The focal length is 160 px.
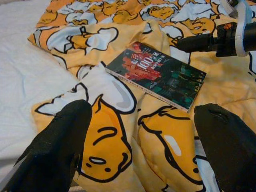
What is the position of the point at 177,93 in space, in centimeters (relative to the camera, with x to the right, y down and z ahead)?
(9.9, -0.6, 33.4)

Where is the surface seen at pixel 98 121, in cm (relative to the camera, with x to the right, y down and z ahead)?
(-5.6, 4.4, 29.7)

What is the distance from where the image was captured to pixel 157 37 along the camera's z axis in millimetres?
437

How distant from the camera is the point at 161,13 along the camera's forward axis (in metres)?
0.649

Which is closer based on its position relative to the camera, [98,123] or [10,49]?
[98,123]

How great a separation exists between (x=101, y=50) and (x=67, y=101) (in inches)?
6.68

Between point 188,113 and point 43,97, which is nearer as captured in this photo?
point 188,113

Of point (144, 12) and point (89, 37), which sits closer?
point (89, 37)

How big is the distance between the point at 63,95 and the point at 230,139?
374 mm

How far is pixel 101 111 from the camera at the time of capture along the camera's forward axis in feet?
1.011

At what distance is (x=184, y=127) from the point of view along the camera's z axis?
0.900 ft

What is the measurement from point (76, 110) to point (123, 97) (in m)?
0.233

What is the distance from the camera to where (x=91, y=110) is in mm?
105

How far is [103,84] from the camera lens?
13.87 inches

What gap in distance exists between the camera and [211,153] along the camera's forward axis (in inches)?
3.24

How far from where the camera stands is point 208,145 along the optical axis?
0.085 metres

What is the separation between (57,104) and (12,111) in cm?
12.5

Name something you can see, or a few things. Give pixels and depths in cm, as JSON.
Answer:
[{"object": "book", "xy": [155, 74], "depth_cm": 36.6}]
